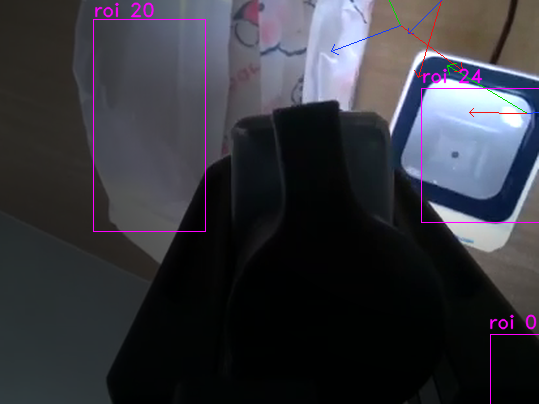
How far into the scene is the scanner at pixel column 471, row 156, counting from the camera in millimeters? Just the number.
268
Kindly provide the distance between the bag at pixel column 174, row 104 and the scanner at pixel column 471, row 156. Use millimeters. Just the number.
245
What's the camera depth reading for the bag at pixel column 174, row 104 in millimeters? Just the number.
379
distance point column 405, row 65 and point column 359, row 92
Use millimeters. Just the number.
41
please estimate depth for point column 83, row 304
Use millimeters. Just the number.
1266
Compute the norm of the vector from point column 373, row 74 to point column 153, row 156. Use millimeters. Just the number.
192
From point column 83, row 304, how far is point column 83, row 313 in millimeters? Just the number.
26
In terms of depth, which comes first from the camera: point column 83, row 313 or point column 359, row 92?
point column 359, row 92
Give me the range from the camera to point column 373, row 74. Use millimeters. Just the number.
351
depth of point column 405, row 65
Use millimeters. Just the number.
344
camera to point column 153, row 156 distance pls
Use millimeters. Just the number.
349
